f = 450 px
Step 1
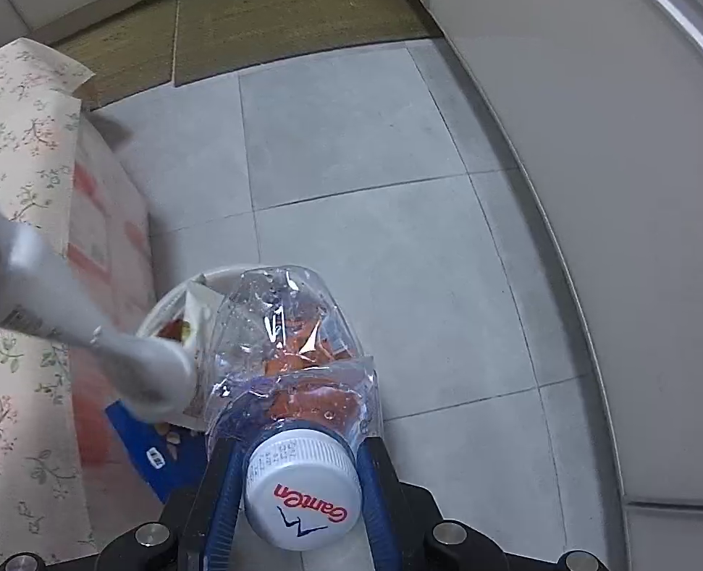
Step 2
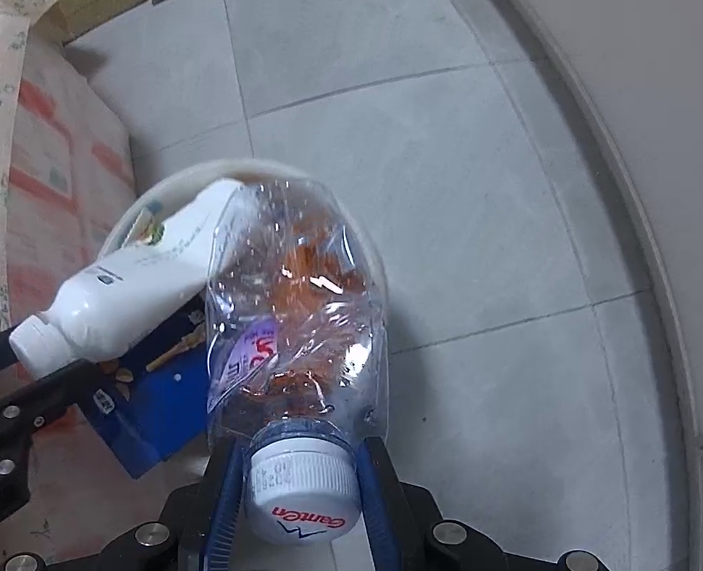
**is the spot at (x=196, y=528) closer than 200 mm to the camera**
yes

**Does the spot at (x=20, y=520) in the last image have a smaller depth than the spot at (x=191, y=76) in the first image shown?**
yes

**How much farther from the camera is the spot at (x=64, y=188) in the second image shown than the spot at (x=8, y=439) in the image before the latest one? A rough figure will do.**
92 mm

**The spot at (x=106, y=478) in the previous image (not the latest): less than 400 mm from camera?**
yes

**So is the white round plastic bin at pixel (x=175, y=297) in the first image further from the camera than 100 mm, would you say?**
yes

